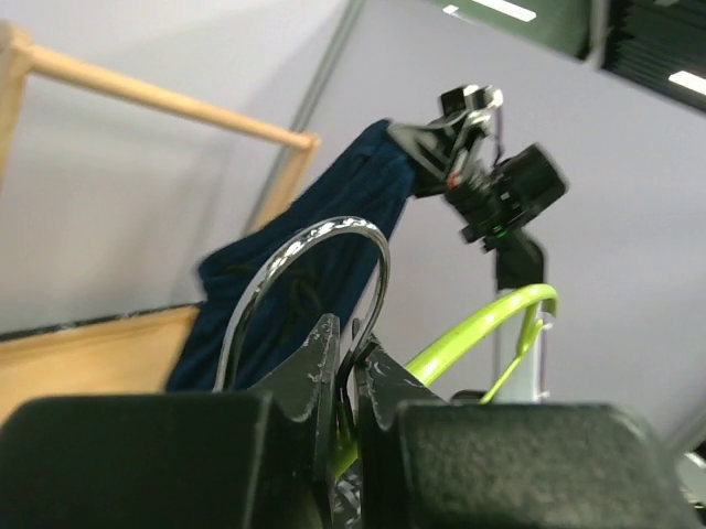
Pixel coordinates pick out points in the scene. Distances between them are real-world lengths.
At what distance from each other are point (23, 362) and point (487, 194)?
846 mm

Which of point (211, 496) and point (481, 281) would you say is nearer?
point (211, 496)

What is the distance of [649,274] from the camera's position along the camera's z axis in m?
0.789

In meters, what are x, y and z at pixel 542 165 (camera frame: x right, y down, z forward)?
(0.215, -0.118, 0.490)

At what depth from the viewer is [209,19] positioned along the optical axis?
0.752 meters

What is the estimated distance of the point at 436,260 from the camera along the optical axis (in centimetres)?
94.5

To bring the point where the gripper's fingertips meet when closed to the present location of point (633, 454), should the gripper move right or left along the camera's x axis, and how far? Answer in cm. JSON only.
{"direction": "right", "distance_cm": 2.3}

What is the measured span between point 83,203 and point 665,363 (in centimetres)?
111.2

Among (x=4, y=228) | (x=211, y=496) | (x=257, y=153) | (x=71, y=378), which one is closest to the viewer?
(x=211, y=496)

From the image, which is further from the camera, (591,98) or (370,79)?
(370,79)

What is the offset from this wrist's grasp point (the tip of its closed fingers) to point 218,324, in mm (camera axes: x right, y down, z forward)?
(-134, 37, 281)

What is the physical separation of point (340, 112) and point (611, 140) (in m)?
0.588

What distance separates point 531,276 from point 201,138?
2.348 ft

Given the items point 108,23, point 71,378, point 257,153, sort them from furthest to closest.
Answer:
point 257,153 → point 71,378 → point 108,23

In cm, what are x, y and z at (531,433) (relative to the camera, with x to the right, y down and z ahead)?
(1.3, 1.3, 3.3)

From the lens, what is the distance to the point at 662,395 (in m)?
0.788

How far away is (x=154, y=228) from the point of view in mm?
949

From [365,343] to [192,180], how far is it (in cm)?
93.0

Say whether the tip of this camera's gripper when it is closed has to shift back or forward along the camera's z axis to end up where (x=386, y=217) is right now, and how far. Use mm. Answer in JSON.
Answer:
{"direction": "forward", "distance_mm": 294}

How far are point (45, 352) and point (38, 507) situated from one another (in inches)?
38.32

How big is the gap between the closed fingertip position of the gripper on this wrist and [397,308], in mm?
853

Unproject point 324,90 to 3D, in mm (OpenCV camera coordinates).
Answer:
(-73, -440, 1059)

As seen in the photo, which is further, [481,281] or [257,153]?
[257,153]

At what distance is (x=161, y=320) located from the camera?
1040mm

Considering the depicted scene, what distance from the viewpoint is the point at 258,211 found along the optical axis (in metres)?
1.193

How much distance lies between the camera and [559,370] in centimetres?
86.3

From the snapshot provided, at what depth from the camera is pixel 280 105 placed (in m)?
1.012
